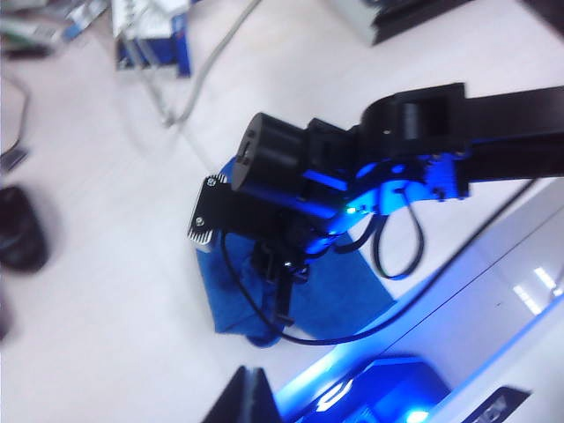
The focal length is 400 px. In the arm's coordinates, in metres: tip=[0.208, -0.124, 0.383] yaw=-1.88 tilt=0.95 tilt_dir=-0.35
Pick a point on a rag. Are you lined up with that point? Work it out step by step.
Rag: pixel (231, 304)
Spot straight below the gripper: (258, 395)
Error right in the picture ≈ -0.033 m
Error up in the picture ≈ 0.083 m
Picture right, in the arm's axes = (cos(yaw), sin(yaw)) = (cos(-1.88), sin(-1.88)) = (-0.304, -0.953)
Picture up, in the arm's axes = (-sin(yaw), cos(yaw)) = (0.953, -0.304)
Move = error right × picture right + error up × picture up = -0.033 × (-0.304, -0.953) + 0.083 × (0.953, -0.304) = (0.089, 0.006) m
New position = tip + move = (0.208, -0.124) + (0.089, 0.006) = (0.297, -0.118) m
Length of the move = √(0.089² + 0.006²) = 0.089 m
Lined up (within 0.02 m)? 0.089 ≥ 0.02, so no
